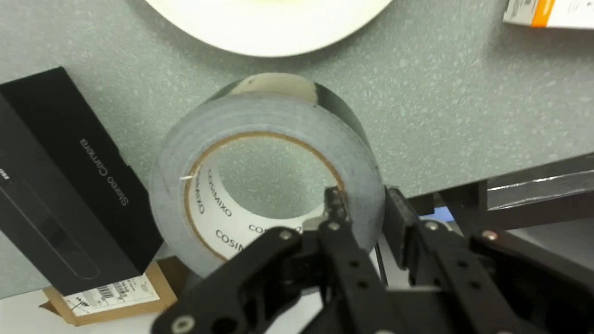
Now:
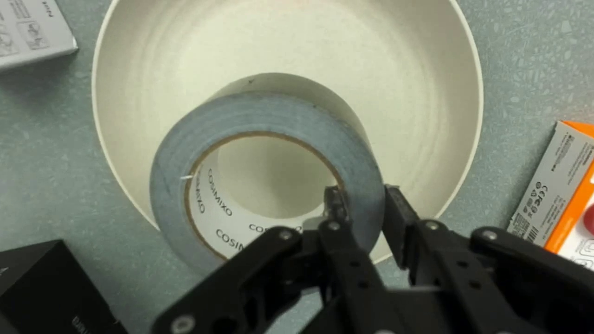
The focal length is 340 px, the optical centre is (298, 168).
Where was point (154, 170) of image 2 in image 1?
moved
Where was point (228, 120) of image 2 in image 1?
moved
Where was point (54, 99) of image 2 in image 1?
out of view
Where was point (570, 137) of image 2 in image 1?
out of view
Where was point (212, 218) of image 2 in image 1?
moved
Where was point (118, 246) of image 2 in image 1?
[118, 69]
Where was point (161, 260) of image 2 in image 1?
[162, 81]
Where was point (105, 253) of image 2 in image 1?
[107, 80]
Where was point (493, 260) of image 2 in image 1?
on the gripper
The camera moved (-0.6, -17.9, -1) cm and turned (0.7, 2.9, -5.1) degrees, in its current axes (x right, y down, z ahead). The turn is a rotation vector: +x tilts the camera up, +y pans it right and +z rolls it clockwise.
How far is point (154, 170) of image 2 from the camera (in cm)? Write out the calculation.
Match in image 1: it moved, so can't triangulate
Depth by eye ≈ 16.3 cm
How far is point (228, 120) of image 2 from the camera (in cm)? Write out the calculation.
Match in image 1: it moved, so can't triangulate
Depth by eye ≈ 14.8 cm
